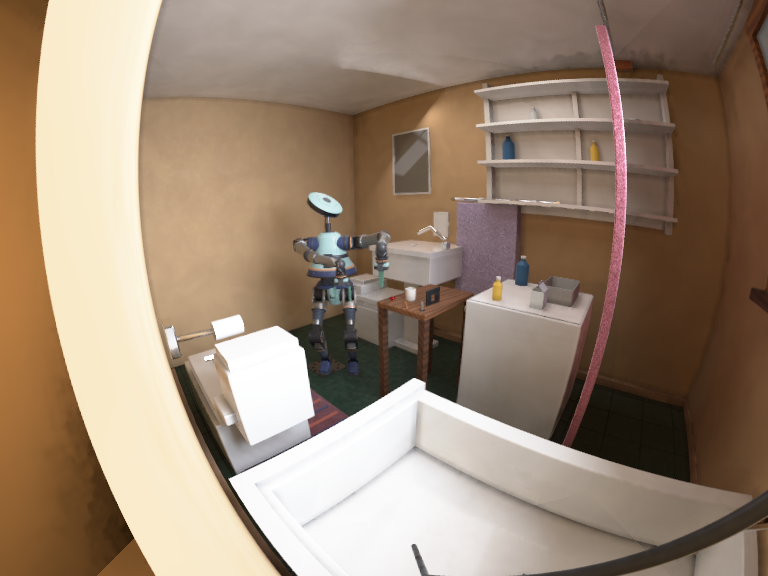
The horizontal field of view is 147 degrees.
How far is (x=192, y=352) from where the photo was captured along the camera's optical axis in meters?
2.613

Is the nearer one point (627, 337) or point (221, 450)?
point (221, 450)

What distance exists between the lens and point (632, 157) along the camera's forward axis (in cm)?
154.3

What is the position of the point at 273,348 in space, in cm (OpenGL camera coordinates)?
(-47.6, -26.1, -121.5)

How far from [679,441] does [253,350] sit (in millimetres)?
2788

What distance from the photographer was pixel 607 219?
5.960 feet

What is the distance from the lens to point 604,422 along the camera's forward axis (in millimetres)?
1618

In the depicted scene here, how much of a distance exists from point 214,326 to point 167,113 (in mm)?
2275

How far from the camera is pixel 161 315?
7.649 feet

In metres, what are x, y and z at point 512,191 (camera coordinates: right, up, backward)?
(1.112, 0.835, -2.340)

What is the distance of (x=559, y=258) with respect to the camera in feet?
7.249

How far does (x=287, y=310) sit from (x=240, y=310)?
23.47 inches

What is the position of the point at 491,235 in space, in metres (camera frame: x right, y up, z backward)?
(0.940, 0.459, -2.481)

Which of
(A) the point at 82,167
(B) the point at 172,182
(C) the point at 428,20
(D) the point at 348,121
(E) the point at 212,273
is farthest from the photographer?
(D) the point at 348,121

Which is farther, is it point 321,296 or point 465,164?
point 465,164

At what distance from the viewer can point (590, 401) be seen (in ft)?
6.172

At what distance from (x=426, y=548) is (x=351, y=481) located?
428 millimetres

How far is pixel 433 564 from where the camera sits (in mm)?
749

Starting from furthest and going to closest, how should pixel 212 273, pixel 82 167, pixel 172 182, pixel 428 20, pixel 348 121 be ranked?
pixel 348 121 > pixel 212 273 > pixel 172 182 > pixel 428 20 > pixel 82 167

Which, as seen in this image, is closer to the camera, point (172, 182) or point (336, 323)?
point (172, 182)

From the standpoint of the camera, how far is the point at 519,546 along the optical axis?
76.2 cm

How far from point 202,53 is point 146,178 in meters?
1.248

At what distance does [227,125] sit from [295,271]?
1823 millimetres
